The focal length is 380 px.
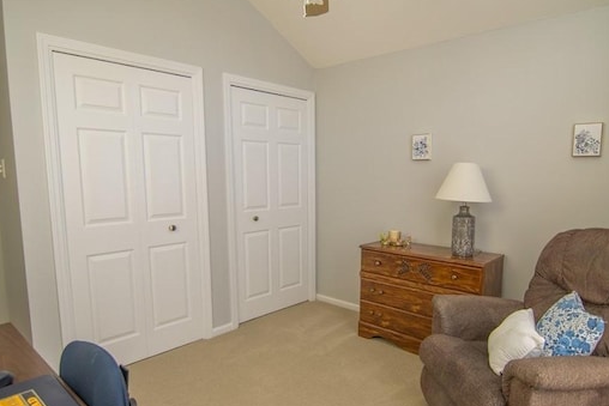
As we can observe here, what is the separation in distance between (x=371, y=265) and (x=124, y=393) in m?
2.22

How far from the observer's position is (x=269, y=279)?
352cm

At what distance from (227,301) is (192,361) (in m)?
0.58

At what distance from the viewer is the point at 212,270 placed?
10.1ft

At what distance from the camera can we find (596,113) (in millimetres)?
2249

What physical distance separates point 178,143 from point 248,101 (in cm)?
75

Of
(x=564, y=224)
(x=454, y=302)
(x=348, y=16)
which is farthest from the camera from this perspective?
(x=348, y=16)

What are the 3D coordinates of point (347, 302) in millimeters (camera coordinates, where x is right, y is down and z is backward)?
(422, 976, -3671)

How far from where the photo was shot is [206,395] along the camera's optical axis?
2267 mm

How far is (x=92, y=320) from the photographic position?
2.50 metres

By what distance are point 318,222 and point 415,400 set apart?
6.70 ft

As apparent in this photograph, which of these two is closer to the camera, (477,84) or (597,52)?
(597,52)

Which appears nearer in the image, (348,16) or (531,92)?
(531,92)

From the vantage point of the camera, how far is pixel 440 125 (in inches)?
116

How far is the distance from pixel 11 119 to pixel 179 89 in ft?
3.28

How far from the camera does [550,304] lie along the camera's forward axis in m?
1.87

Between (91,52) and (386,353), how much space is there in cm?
278

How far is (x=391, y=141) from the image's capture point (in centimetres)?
325

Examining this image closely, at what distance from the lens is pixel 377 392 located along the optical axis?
88.4 inches

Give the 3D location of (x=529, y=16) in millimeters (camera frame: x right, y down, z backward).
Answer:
(1477, -1226, -2420)

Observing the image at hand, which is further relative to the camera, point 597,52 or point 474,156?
point 474,156

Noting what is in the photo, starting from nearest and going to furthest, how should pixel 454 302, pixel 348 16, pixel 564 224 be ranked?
pixel 454 302 < pixel 564 224 < pixel 348 16

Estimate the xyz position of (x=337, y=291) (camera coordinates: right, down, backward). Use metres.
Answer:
(0.34, 0.89, -3.76)
